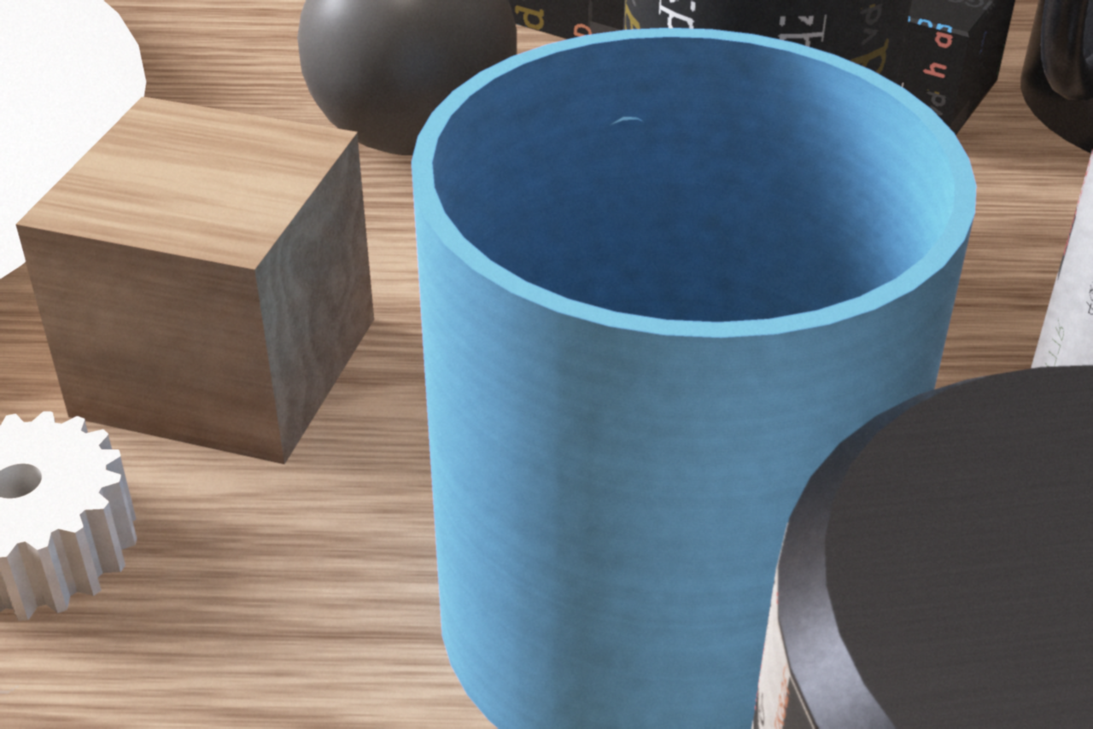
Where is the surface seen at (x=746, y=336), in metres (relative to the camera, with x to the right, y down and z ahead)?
(0.025, -0.003, 0.186)

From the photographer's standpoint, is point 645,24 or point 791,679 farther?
point 645,24

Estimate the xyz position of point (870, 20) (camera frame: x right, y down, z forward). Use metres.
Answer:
(0.063, -0.067, 0.288)

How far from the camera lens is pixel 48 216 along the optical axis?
0.947 ft

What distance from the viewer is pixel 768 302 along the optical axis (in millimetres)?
274

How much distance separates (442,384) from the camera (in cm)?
22.1

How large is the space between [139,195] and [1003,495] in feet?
0.651

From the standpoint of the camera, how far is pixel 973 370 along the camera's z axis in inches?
13.07

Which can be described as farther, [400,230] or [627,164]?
[400,230]

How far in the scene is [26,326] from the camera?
343 millimetres

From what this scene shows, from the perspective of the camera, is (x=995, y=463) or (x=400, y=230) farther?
(x=400, y=230)

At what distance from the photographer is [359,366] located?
33.2cm

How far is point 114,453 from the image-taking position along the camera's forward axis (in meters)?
0.285

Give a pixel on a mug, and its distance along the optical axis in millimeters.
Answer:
[645, 426], 197 millimeters

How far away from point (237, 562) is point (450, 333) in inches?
3.93

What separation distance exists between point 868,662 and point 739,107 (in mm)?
139

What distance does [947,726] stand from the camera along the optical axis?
0.127 metres
